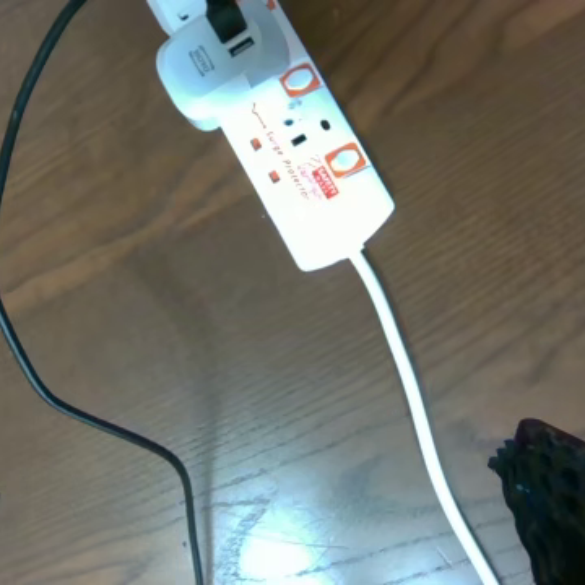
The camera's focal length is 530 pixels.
Robot, how far are your fingertips from the white adapter located at (x=247, y=88)?
=> approx. 229 millimetres
